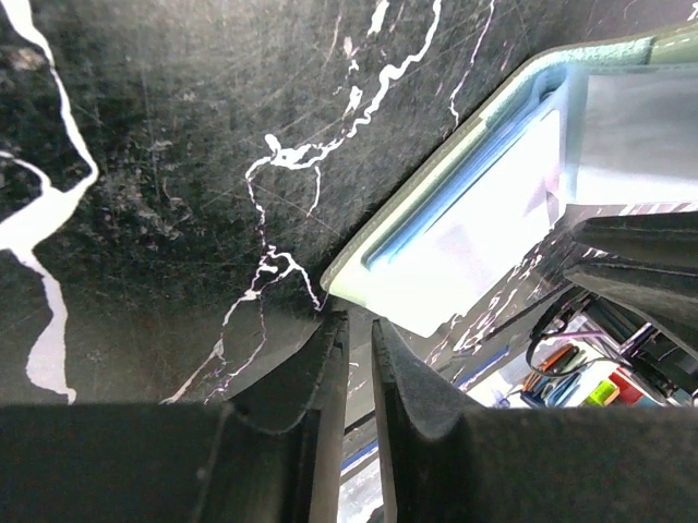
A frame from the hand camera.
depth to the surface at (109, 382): 10cm.
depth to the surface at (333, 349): 11cm.
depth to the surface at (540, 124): 12cm.
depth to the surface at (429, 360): 28cm.
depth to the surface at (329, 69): 8cm.
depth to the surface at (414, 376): 9cm.
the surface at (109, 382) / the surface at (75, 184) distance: 5cm.
